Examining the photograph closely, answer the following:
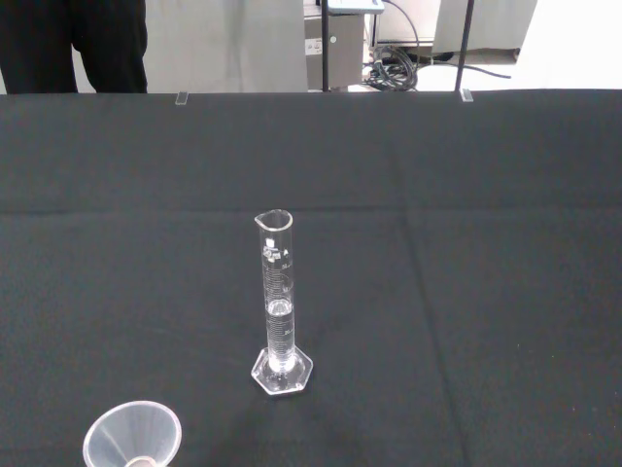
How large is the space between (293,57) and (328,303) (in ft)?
5.226

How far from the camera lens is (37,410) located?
567 millimetres

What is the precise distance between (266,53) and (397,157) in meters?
1.330

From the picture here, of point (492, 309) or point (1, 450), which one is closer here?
point (1, 450)

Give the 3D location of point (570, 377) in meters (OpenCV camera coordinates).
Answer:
(0.257, 0.144, 0.599)

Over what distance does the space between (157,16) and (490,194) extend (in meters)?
1.551

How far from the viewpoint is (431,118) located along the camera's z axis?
989 mm

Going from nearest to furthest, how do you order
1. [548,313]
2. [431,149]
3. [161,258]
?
1. [548,313]
2. [161,258]
3. [431,149]

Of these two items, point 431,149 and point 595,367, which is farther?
point 431,149

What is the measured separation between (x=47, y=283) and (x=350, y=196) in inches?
15.69

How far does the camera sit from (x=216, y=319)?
0.652 metres

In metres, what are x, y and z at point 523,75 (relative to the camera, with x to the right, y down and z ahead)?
(0.689, -0.523, 1.967)

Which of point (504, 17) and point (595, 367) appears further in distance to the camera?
point (504, 17)

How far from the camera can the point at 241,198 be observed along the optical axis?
81.9cm

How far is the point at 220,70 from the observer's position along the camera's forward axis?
2128mm

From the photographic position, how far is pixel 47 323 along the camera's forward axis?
0.648m

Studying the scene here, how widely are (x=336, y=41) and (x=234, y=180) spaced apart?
5.147ft

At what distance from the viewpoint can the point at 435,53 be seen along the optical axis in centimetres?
280.2

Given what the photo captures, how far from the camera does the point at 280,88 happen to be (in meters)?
2.168

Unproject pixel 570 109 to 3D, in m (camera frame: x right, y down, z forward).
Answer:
(0.434, -0.212, 1.014)

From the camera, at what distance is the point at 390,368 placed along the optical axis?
606mm

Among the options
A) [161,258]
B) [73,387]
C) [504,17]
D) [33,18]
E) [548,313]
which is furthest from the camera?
[504,17]

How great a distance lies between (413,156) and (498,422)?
0.452 metres
